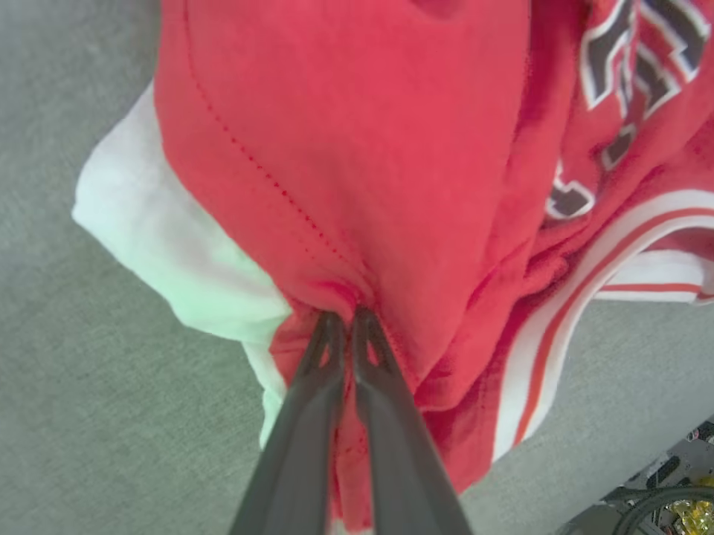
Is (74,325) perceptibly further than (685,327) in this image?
No

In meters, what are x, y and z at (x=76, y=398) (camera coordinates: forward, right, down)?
(0.122, -0.096, 0.045)

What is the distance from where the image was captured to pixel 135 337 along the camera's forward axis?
0.402ft

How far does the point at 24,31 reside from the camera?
108 millimetres

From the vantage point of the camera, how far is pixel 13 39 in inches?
4.26

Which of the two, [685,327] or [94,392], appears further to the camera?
[685,327]

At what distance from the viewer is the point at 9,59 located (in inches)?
4.27

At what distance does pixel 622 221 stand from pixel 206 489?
180 mm

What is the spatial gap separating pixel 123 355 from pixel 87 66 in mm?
95

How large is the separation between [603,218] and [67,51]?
18.9 centimetres

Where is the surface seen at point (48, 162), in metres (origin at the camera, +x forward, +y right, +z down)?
(0.113, -0.099, -0.034)

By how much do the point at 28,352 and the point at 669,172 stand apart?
23.0 cm

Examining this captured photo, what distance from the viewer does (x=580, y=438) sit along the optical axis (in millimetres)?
164

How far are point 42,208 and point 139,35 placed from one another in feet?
0.210

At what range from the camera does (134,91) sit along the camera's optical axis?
4.48 inches

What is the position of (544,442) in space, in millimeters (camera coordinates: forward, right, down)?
(161, 81, 76)

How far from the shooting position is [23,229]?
4.47 inches

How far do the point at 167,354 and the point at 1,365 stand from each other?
0.054 m

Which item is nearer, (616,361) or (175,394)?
(175,394)

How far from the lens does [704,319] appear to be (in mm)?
165

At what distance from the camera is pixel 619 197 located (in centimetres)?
12.8
